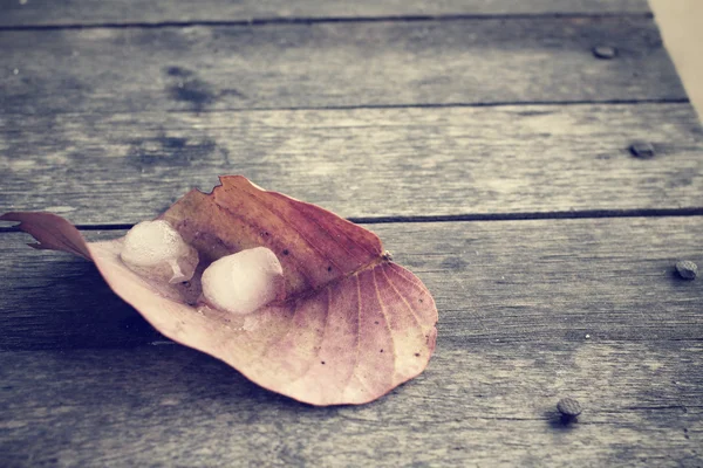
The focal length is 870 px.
Input: Would you say the small ice chunk seen at [243, 281] lies more than 26 in from where the camera is? Return a boolean.
Output: False
Input: How far apart are the small ice chunk seen at [243, 281] and the spot at [203, 374] in real space, point to point, in inches?
Output: 1.3 in
Input: closest to cam between the spot at [664, 321] and the spot at [192, 121]?
Output: The spot at [664, 321]
Input: how far away is the spot at [203, 374] from the camera in this shot
Give it in inches.
Output: 10.9 in
Input: Report the point-to-point distance between the spot at [664, 321] and the spot at [192, 121]. Give it in inches.
Output: 7.8 in
Input: Range to the spot at [580, 376], in inches?
Output: 11.2 in
